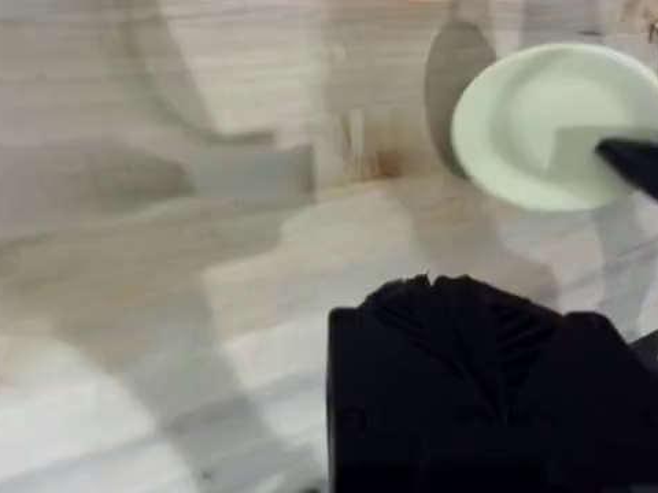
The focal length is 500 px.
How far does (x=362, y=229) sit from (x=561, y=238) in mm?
243

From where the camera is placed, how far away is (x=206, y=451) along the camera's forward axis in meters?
0.34

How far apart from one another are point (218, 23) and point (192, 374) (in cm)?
20.1

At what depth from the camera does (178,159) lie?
0.818ft

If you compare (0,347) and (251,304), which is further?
(251,304)

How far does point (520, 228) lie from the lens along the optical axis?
0.43m

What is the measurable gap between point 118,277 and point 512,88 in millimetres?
241

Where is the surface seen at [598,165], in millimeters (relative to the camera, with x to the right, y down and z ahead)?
(160, -48, 301)

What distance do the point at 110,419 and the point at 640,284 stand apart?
0.61m

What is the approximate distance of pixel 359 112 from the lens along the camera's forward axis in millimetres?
296

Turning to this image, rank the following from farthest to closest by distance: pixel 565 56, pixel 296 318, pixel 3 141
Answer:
1. pixel 296 318
2. pixel 565 56
3. pixel 3 141

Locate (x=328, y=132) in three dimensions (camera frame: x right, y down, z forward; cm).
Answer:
(0.0, -6.6, 28.9)

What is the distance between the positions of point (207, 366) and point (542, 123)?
9.80 inches

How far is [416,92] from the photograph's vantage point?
1.021 feet

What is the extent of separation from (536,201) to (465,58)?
10.4cm

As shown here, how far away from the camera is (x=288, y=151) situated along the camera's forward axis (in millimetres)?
281

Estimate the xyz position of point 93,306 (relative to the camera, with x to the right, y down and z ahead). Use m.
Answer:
(-0.122, 0.031, 0.256)

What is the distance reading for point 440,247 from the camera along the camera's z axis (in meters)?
0.39

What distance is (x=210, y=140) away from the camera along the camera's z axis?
254mm

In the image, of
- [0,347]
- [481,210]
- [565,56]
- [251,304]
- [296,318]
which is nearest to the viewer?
[0,347]

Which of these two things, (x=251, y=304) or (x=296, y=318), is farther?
(x=296, y=318)

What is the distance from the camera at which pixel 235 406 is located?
1.103 ft

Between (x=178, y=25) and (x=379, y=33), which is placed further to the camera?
(x=379, y=33)
